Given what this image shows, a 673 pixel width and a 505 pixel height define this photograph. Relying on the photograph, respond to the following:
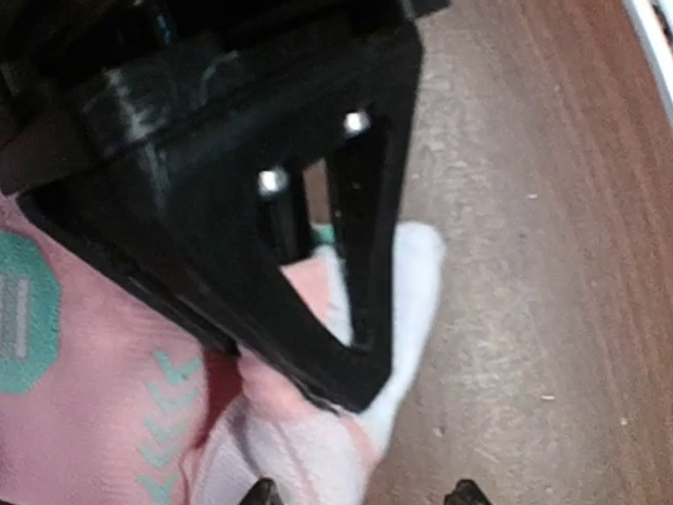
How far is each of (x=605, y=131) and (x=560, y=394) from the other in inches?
3.68

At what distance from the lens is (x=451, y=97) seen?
15.4cm

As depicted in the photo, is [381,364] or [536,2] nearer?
[381,364]

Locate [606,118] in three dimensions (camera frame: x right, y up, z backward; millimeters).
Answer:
(98, 49, -159)

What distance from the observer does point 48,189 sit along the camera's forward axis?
0.257 feet

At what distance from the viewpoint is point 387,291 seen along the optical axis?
106mm

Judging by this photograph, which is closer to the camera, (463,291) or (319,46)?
(319,46)

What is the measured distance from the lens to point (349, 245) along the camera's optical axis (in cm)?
10.2

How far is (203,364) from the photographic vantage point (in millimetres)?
124

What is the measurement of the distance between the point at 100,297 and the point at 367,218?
78 millimetres

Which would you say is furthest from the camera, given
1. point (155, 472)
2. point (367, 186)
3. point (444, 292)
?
point (444, 292)

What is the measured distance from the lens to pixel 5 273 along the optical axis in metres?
0.123

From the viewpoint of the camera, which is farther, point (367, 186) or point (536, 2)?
point (536, 2)

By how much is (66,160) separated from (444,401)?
0.400 feet

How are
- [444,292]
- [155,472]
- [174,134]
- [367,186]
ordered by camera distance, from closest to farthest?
[174,134], [367,186], [155,472], [444,292]

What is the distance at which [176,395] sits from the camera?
123 millimetres

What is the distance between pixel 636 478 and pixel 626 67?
0.155 m

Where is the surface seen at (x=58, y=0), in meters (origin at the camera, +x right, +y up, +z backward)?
(-0.030, 0.027, -0.044)

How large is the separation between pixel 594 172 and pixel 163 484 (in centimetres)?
16.8

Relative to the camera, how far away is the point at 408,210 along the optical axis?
0.148 metres

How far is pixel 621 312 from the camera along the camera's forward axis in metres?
0.151

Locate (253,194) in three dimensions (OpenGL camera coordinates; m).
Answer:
(-0.011, 0.008, -0.069)

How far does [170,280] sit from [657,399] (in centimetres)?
16.7
